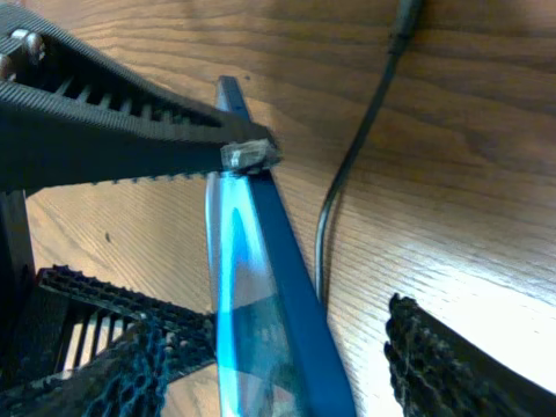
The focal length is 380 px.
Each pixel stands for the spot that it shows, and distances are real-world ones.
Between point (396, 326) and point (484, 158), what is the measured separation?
0.08 metres

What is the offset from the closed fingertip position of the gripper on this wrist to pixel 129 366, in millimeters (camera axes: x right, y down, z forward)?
(-30, 2, -10)

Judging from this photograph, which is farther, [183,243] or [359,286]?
[183,243]

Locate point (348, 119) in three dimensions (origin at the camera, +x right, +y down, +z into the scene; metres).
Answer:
(0.035, -0.045, 0.190)

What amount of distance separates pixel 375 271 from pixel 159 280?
219mm

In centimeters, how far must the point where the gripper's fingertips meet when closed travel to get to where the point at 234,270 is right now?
2.2

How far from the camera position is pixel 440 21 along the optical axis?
0.16m

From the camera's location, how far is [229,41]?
0.820 feet

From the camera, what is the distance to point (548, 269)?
0.447 ft

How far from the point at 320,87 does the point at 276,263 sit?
0.15 m

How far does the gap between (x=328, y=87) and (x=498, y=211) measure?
101 millimetres

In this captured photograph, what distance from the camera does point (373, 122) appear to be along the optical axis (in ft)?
0.59

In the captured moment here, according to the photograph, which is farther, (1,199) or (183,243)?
(183,243)

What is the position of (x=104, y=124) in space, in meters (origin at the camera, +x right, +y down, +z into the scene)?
(-0.032, -0.016, 0.069)

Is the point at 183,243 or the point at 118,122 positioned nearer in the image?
the point at 118,122

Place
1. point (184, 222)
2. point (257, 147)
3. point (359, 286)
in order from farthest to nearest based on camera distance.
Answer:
point (184, 222)
point (359, 286)
point (257, 147)

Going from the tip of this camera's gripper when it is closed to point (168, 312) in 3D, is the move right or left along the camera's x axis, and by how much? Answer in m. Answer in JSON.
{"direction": "left", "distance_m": 0.039}

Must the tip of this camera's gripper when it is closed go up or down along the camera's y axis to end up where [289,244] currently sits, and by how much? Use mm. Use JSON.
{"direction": "up", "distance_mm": 28}

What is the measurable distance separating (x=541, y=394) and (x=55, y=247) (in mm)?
625

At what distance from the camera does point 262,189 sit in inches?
3.39

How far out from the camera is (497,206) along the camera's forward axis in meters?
0.15

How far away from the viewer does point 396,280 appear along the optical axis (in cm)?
17.7

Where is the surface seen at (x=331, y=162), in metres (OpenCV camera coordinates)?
(0.028, -0.024, 0.198)

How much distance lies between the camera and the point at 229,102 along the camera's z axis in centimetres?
13.0

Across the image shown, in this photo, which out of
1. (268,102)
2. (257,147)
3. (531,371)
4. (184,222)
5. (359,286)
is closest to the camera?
(257,147)

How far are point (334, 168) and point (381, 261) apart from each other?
53 mm

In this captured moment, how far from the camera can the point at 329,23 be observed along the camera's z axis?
195mm
